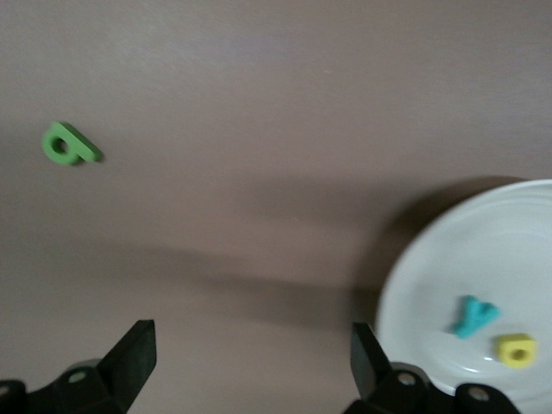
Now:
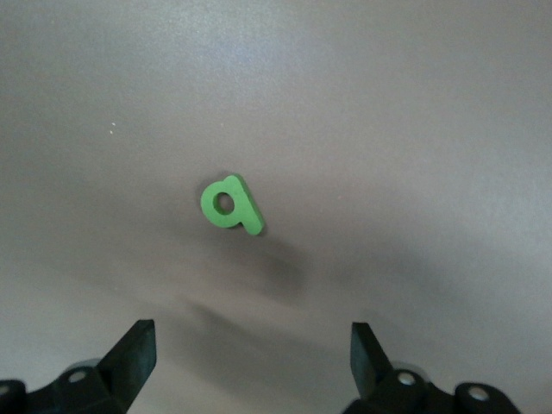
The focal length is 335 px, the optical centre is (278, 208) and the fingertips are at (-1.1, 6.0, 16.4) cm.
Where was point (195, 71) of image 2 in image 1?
out of view
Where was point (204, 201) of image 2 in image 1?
[45, 148]
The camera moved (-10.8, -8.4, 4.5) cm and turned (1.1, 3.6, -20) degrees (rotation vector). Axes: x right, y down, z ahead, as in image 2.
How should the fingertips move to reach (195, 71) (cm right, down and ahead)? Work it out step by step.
Match in image 1: out of view, so can't triangulate
Depth ≈ 16.1 cm
Right of the camera = (x - centre x) * depth / focal length = (195 - 278) * 16.1 / 335 = -4.0 cm
Down from the camera = (y - centre y) * depth / focal length = (71 - 208) * 16.1 / 335 = -6.6 cm
Offset = (right, down, depth) - fingertips = (-4.0, -6.6, 16.1) - (-1.1, 6.0, 16.4) = (-2.9, -12.6, -0.3) cm
If I closed now, would that point be between the fingertips? no
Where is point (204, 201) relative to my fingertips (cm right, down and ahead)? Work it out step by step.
Match in image 1: (45, 148)
Lens distortion: small
With the camera's turn undone = (45, 148) rotated by (-1.1, -3.6, 20) degrees = (50, 69)
Shift in x = 50 - 204 = -154 px
Pixels from centre = 50 - 278 = -228 px
Depth = (focal length * move right - pixels from centre * move ahead) / shift = (335 * (-10.8) - (-228) * 4.5) / (-154) = (-3618 - (-1026)) / (-154) = -2592 / (-154) = 16.8 cm
Right of the camera = (x - centre x) * depth / focal length = (204 - 278) * 16.8 / 335 = -3.7 cm
Down from the camera = (y - centre y) * depth / focal length = (201 - 208) * 16.8 / 335 = -0.4 cm
Offset = (right, down, depth) - fingertips = (-3.7, -0.4, 16.8) - (-1.1, 6.0, 16.4) = (-2.6, -6.4, 0.4) cm
If I closed now, would that point be between the fingertips? no
